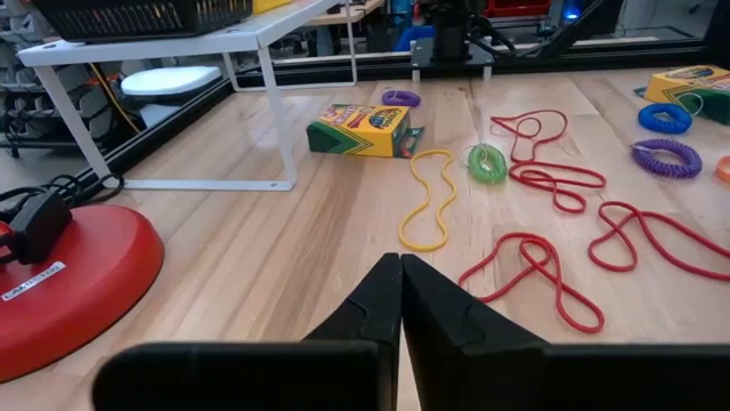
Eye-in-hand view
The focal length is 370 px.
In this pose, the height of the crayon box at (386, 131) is 2.9 cm.
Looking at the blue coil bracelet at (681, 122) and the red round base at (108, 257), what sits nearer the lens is the red round base.
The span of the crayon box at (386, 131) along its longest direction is 12.9 cm.
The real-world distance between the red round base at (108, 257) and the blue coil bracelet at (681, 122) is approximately 50.7 cm.
